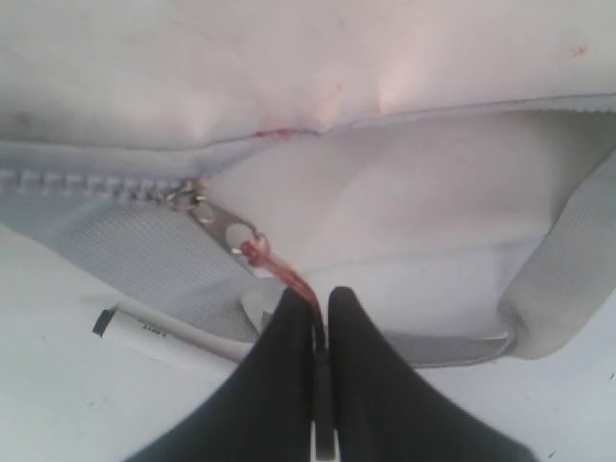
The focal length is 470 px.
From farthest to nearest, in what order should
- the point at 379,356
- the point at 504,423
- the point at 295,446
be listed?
the point at 504,423
the point at 379,356
the point at 295,446

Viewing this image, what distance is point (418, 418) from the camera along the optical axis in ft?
0.21

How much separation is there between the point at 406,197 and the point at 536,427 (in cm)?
16.2

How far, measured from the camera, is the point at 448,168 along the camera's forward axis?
22.3 centimetres

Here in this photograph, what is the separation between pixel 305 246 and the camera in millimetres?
223

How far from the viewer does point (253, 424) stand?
65 mm

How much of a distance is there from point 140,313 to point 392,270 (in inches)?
4.90

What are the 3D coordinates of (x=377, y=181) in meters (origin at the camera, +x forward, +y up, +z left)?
(0.221, 0.013, -0.033)

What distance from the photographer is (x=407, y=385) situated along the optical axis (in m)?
0.07

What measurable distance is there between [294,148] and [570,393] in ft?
0.70

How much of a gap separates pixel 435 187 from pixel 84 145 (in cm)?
15.6

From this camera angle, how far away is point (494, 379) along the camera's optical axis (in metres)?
0.27

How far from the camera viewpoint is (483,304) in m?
0.24

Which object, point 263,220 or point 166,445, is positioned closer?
point 166,445

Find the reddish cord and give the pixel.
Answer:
(274, 265)

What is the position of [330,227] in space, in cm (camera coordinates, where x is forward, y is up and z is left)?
(22.3, -0.8, -1.1)

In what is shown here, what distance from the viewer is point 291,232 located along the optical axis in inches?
8.72

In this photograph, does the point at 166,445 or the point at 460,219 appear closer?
the point at 166,445
